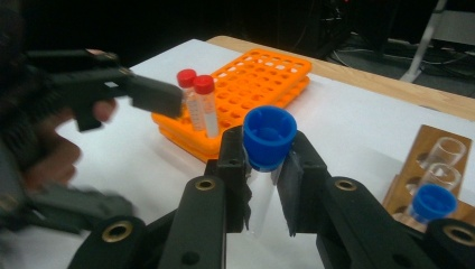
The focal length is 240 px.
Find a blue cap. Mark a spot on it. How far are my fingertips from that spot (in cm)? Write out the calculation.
Where the fingertips would meet: pixel (256, 148), depth ≈ 11.2 cm
Blue cap: pixel (434, 202), depth ≈ 12.3 cm
Forward = object depth - fingertip depth = 12.3 - 11.2 = 1.1 cm
Right of the fingertips ≈ 9.2 cm
Down from the fingertips ≈ 2.8 cm
Distance = √(forward² + right² + down²) = √(1.1² + 9.2² + 2.8²) = 9.7 cm
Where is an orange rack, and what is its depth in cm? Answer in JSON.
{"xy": [262, 79], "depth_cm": 37.6}
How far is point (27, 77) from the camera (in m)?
0.141
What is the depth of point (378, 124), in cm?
34.1
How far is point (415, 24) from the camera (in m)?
1.670
